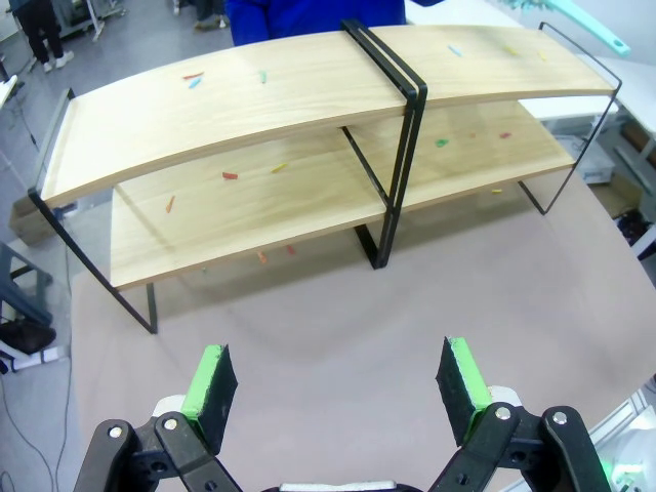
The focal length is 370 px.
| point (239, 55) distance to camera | 42.0 cm. |
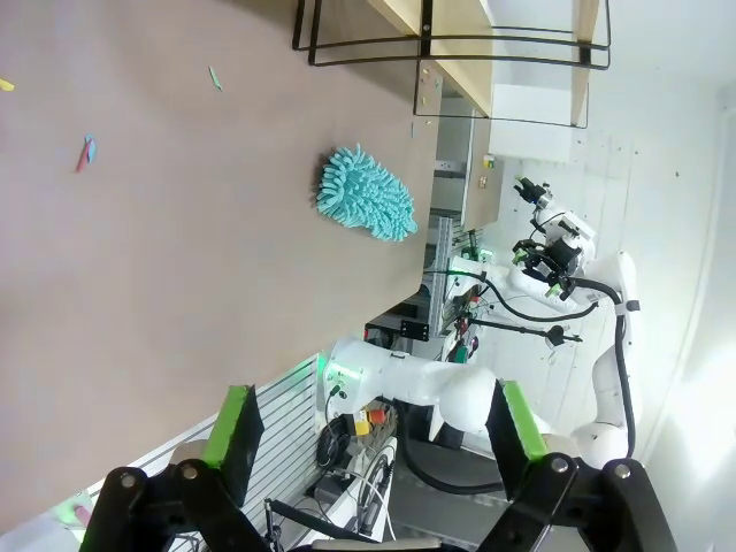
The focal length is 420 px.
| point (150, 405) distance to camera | 35.5 cm. |
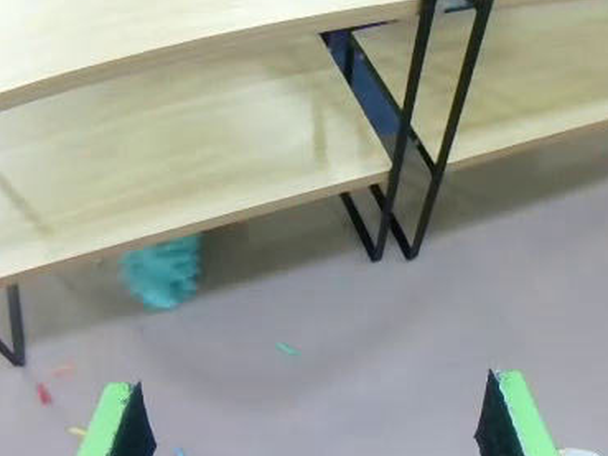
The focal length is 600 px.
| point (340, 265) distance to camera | 64.5 cm. |
